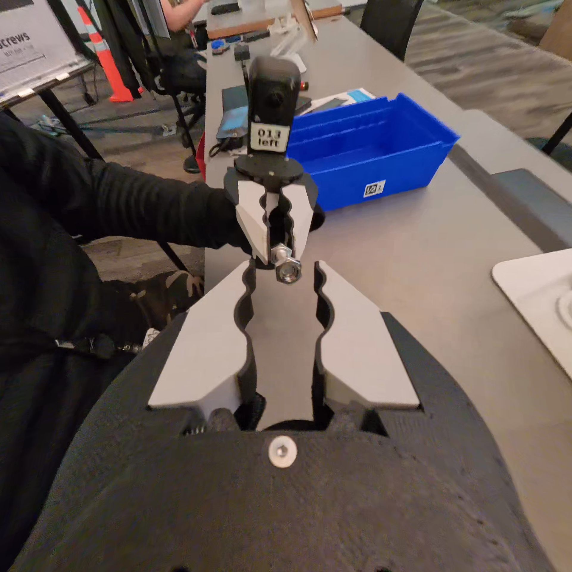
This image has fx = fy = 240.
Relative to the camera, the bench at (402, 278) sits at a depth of 40.0cm.
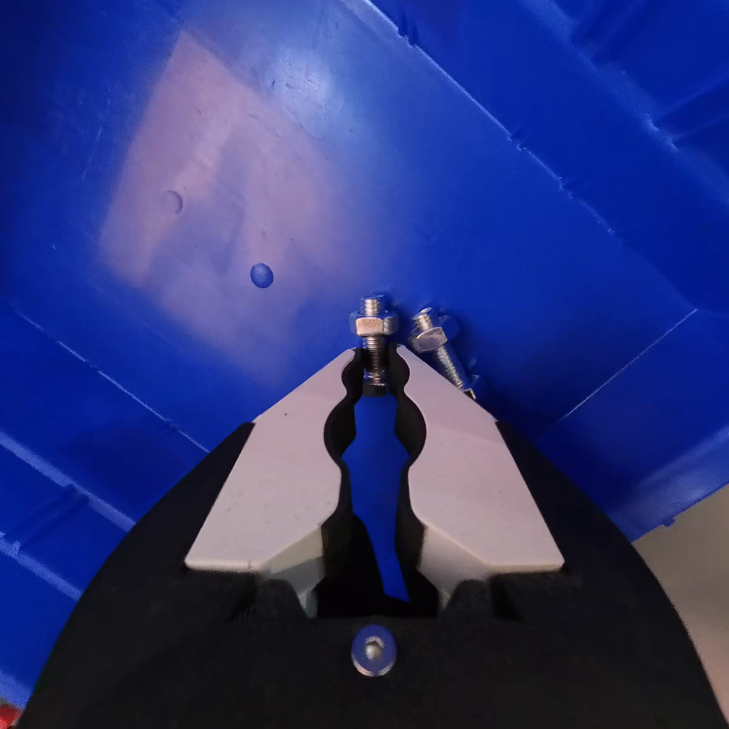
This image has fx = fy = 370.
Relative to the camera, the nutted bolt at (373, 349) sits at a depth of 13.8cm.
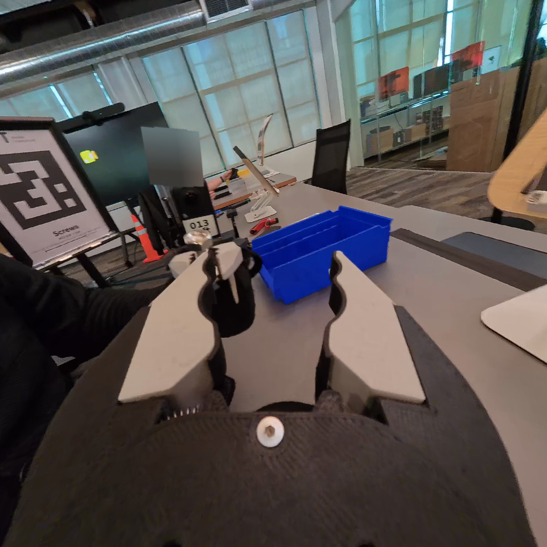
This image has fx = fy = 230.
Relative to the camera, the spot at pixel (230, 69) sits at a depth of 416.6cm.
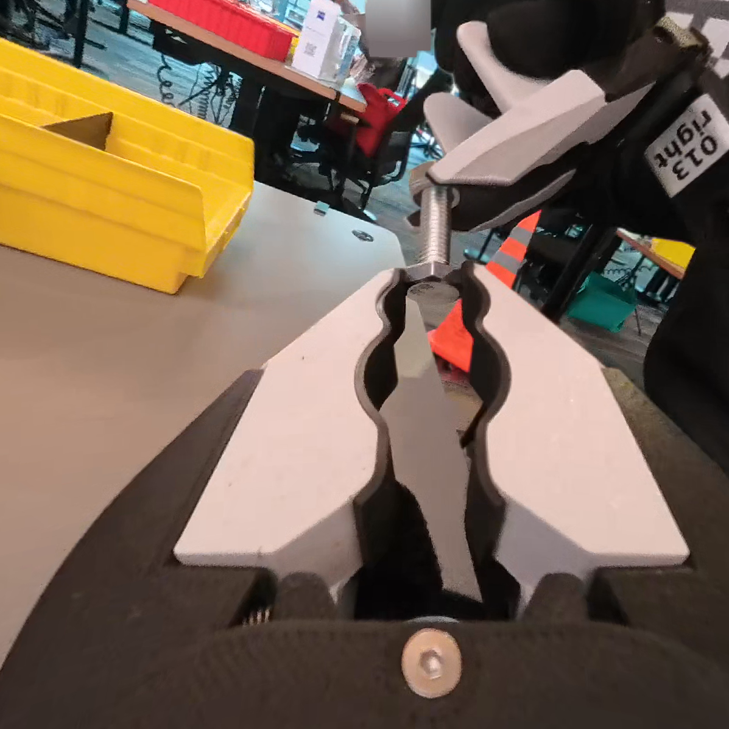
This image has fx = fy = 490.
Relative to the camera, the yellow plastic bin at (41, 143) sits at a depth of 35.9cm.
